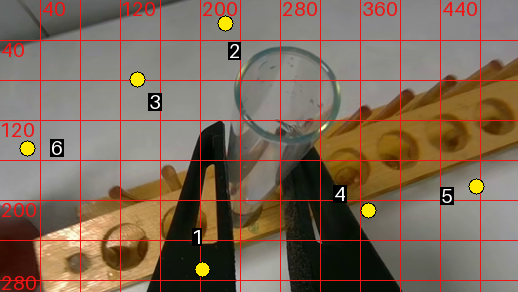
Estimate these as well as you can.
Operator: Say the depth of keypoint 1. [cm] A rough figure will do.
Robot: Around 8 cm.
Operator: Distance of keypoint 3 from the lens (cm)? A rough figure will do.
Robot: Around 29 cm.
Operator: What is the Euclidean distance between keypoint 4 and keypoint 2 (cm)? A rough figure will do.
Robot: Around 20 cm.
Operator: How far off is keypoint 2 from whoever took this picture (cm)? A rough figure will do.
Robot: Around 31 cm.
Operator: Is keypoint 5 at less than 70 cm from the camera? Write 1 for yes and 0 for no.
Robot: 1
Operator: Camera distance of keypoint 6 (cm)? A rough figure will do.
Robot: Around 26 cm.
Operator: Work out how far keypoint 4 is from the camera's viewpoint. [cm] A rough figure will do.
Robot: Around 27 cm.
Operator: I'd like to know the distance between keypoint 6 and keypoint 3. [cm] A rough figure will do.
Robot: Around 10 cm.
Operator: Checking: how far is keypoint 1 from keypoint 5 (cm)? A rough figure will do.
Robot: Around 28 cm.
